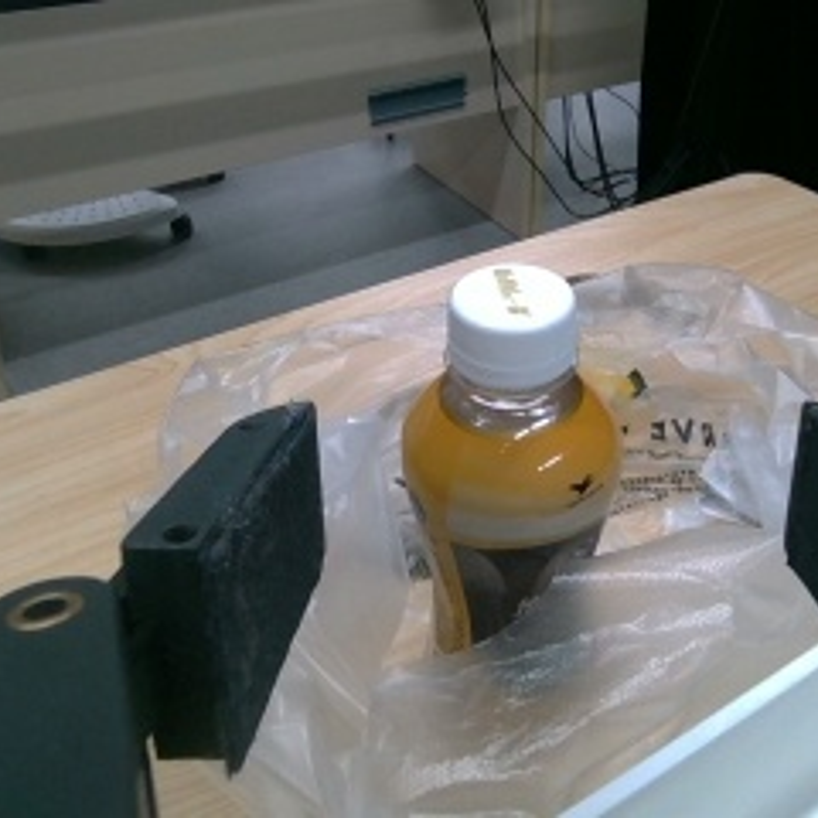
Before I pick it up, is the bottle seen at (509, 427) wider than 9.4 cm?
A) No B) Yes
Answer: A
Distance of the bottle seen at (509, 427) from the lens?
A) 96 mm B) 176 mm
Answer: B
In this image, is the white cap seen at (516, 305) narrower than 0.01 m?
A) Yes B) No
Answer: B
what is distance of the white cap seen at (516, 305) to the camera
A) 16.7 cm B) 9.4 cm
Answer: A
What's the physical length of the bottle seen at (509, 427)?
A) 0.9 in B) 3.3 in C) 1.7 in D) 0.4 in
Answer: B
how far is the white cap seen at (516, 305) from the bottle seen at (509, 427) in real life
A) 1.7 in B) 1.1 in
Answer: B
